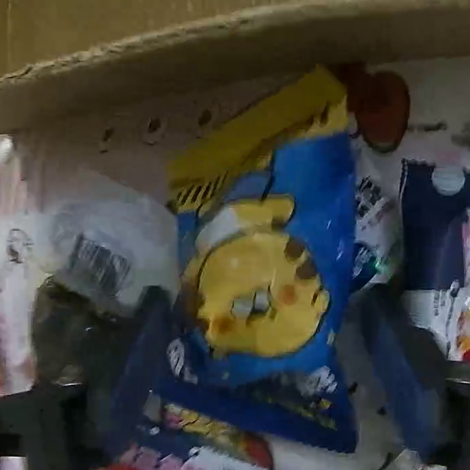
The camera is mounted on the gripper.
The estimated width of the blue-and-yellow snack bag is 52 millimetres.
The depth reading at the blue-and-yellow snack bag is 107 millimetres.
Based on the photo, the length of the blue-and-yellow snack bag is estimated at 76 millimetres.
